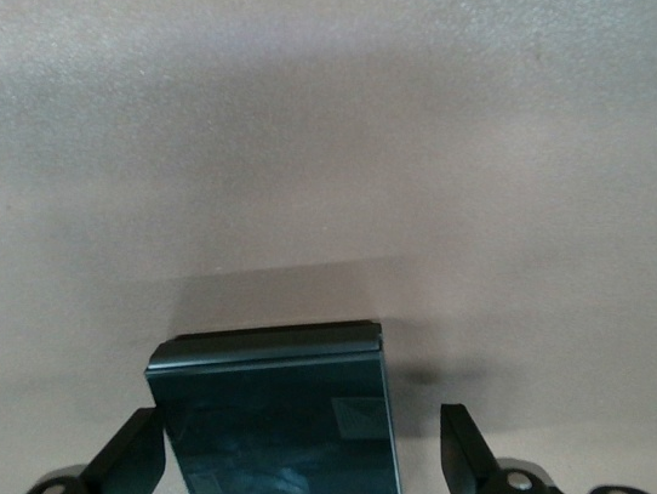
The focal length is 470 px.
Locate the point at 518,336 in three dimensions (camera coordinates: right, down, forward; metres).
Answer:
(0.058, 0.028, 0.143)

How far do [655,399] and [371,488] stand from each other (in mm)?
94

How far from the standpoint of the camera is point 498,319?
0.464ft

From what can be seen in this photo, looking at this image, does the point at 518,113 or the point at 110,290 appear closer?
the point at 518,113

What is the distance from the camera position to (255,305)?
0.483 ft

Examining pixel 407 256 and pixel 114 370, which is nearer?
pixel 407 256

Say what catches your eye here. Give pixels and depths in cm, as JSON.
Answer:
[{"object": "black phone", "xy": [276, 436], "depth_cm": 14.0}]

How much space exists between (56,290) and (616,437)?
19.0 centimetres

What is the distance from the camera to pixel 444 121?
0.122 metres

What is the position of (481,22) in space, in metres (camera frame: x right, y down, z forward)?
(0.038, -0.055, 0.113)

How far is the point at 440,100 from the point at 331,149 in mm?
31

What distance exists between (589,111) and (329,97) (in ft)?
0.220

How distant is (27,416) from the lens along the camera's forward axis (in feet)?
0.570

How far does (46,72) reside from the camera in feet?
0.419

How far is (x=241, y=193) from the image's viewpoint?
135 mm

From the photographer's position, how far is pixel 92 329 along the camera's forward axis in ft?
0.514

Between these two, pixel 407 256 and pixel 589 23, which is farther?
pixel 407 256

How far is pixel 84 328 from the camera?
15.7cm
